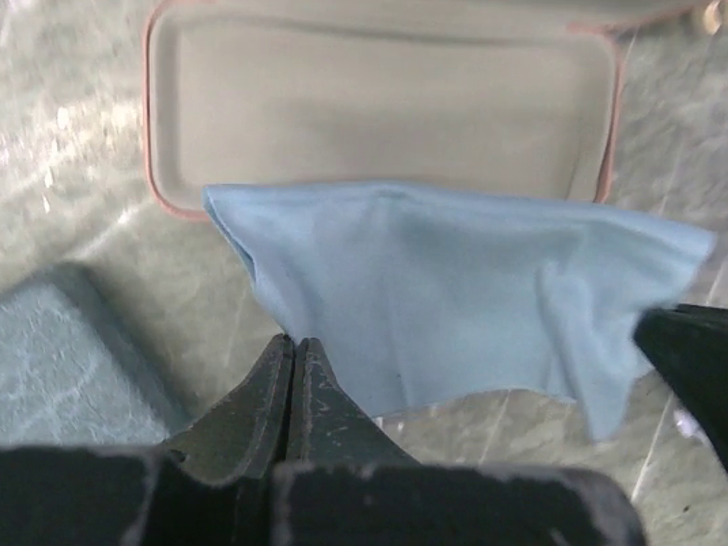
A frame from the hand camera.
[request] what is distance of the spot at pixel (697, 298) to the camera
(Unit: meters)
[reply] 0.26 m.
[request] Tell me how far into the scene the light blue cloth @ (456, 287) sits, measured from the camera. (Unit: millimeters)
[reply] 155 mm.
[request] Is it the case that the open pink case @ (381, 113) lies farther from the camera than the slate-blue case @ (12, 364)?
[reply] Yes.
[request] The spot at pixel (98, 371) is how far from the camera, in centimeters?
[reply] 17 cm.
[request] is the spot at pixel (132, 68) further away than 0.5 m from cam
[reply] No.
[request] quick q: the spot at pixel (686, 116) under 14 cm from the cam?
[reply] No.
